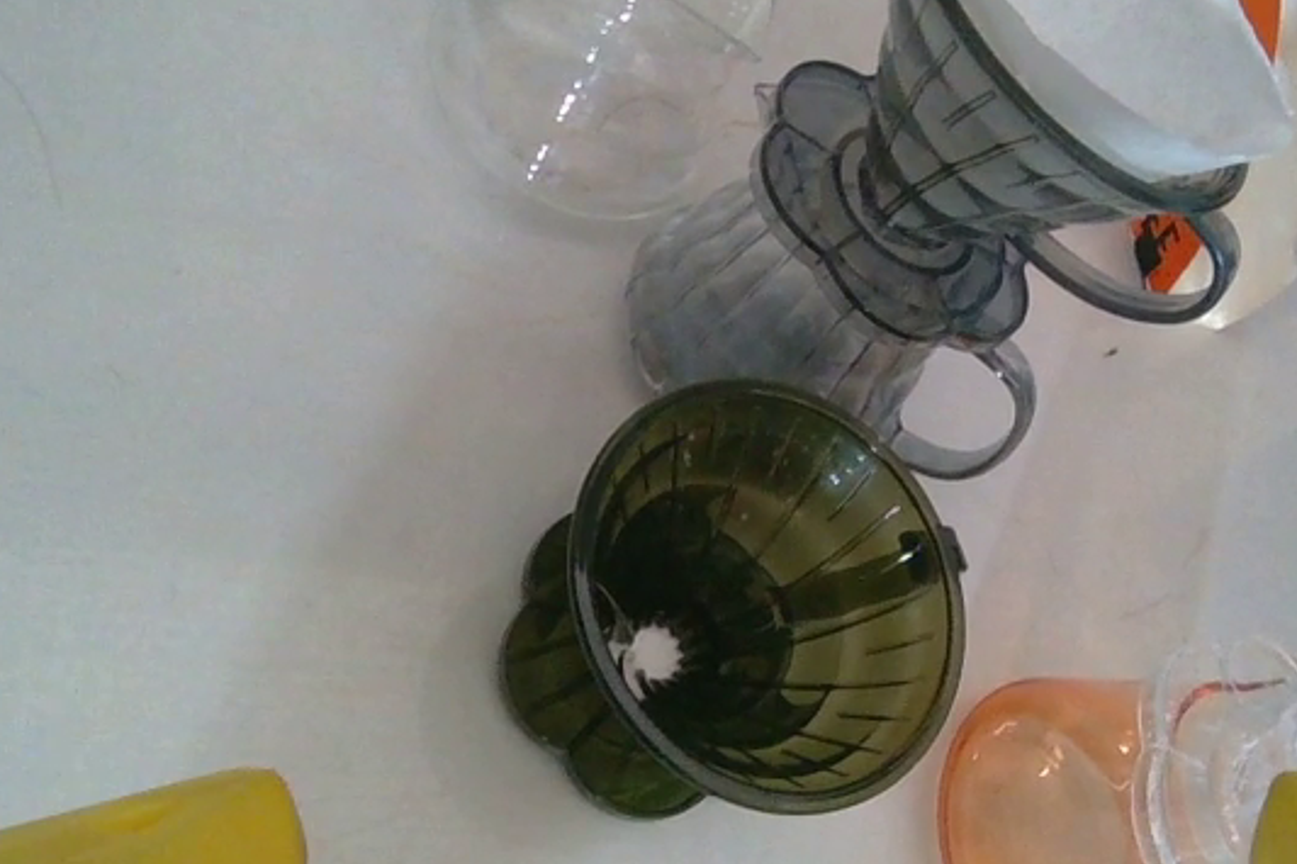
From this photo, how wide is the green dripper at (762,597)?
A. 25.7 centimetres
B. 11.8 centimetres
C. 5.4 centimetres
B. 11.8 centimetres
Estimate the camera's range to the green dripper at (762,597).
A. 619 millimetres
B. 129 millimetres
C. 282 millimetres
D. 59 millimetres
C. 282 millimetres
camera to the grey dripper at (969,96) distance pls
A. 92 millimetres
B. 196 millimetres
B. 196 millimetres
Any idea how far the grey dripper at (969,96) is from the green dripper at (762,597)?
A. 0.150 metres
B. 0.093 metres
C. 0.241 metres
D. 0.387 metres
A. 0.150 metres
